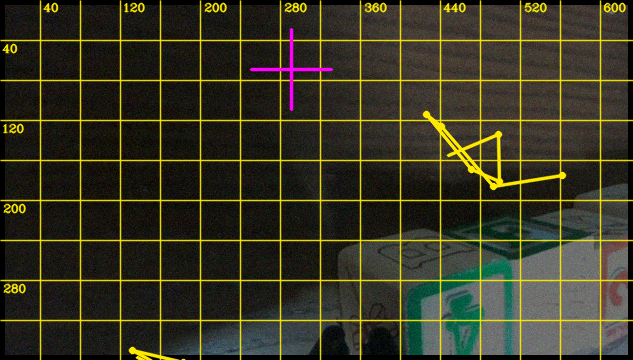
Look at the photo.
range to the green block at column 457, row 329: 9 centimetres
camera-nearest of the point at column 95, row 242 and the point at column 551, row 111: The point at column 95, row 242
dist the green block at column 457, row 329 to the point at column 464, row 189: 5 centimetres
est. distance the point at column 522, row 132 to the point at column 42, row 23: 13 centimetres
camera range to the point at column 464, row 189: 13 centimetres
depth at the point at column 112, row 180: 9 centimetres
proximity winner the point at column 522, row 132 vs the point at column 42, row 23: The point at column 42, row 23
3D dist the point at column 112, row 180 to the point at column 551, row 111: 13 centimetres
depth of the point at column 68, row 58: 9 centimetres
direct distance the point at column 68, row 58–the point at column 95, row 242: 4 centimetres
